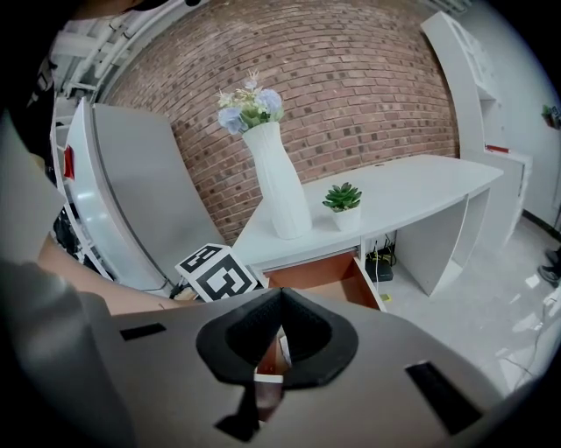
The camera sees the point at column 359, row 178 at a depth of 55.4 cm.
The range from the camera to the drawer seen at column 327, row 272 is 40.3 cm.
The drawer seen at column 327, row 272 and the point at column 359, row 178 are 46.0 cm apart.
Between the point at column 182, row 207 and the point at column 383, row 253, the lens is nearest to the point at column 182, row 207.
